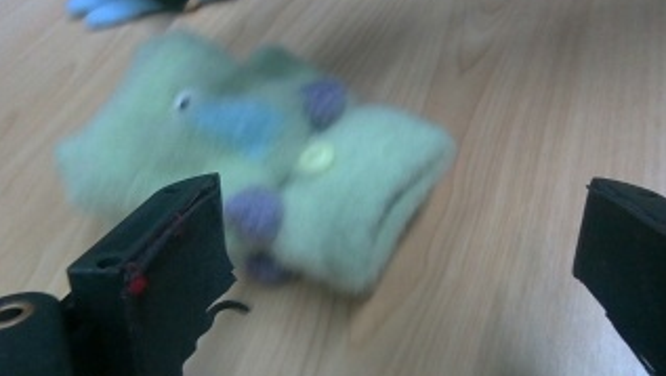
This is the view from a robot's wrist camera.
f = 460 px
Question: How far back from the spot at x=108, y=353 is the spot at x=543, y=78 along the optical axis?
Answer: 11.7 centimeters

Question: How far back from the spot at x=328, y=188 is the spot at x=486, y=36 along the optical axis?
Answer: 6.5 centimeters

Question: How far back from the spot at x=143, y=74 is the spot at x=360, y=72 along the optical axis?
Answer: 6.2 centimeters

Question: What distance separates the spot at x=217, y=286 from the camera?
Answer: 9.8 centimeters

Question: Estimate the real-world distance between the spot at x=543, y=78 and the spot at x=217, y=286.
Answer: 15.9 centimeters

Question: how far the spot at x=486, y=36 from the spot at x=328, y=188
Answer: 12.2 centimeters

